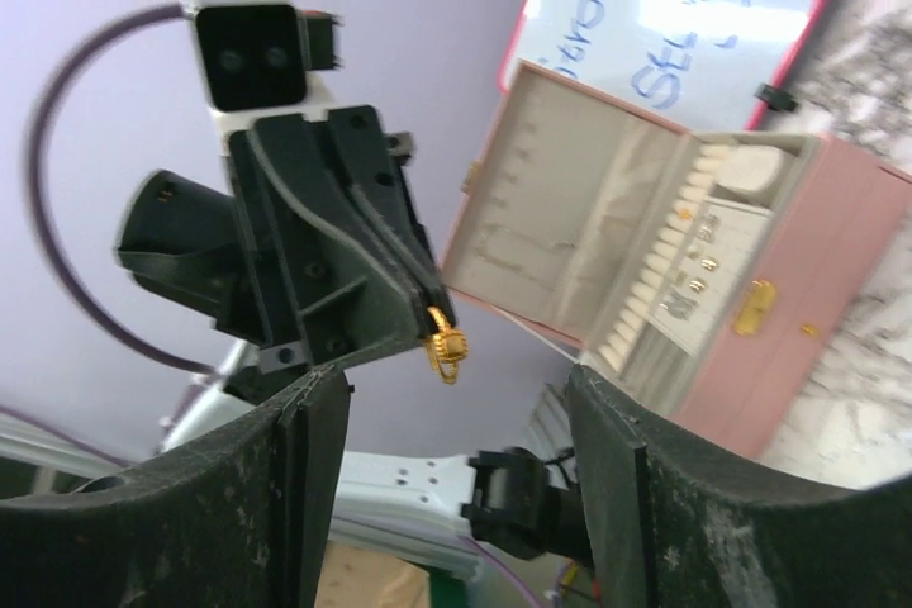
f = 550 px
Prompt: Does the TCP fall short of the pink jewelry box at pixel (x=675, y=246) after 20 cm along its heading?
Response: yes

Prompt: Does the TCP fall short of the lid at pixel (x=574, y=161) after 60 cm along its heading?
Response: no

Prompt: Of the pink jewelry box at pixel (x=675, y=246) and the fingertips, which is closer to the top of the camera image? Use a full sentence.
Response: The pink jewelry box at pixel (x=675, y=246) is nearer the top of the camera image than the fingertips.

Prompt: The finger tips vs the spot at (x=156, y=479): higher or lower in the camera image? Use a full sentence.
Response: In the camera image, the finger tips appear higher than the spot at (x=156, y=479).

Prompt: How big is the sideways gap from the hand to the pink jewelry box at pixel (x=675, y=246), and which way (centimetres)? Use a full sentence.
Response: The horizontal offset in the image from the tool tip to the pink jewelry box at pixel (x=675, y=246) is 18.2 cm to the right.

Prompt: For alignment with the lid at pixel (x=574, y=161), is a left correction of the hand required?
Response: no

